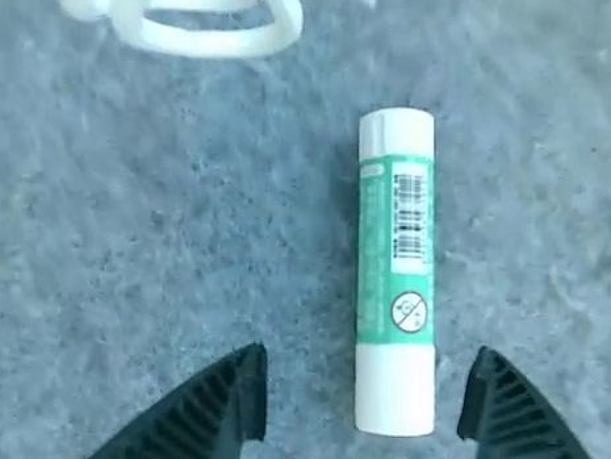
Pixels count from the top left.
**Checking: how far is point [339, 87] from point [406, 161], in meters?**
0.033 m

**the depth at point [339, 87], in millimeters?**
171 mm

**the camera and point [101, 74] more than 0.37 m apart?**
No

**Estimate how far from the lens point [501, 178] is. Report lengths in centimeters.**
16.8 cm

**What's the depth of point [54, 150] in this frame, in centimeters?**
16.7 cm

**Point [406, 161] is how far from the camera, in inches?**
6.1 in

